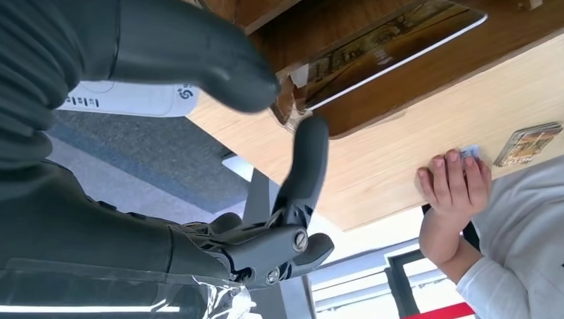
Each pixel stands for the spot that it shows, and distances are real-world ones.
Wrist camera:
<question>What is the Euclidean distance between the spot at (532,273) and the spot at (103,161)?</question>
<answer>~62.7 inches</answer>
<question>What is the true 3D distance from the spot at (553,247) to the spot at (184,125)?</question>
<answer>~49.3 inches</answer>
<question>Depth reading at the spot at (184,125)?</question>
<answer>~54.7 inches</answer>
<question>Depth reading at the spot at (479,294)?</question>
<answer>~27.6 inches</answer>
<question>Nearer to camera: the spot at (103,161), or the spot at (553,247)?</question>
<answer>the spot at (553,247)</answer>
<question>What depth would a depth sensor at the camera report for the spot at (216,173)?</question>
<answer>~67.7 inches</answer>
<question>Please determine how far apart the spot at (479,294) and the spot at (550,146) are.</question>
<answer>~14.7 inches</answer>
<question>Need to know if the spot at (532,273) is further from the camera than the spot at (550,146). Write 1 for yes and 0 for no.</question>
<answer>1</answer>
